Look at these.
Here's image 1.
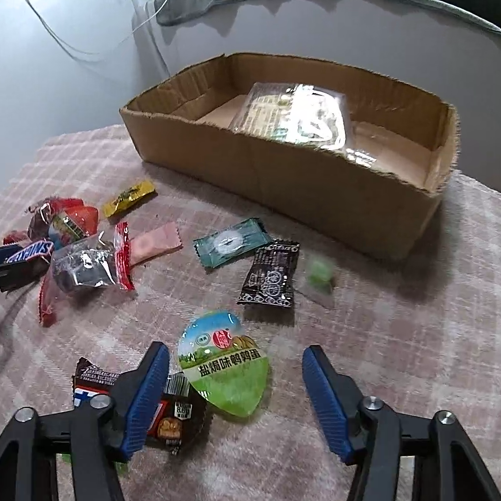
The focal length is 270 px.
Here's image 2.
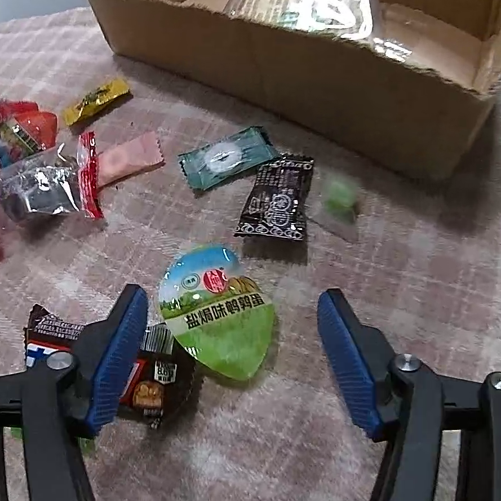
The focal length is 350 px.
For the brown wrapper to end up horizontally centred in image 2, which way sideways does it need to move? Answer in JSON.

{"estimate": "right"}

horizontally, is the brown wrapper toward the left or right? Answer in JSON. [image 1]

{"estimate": "left"}

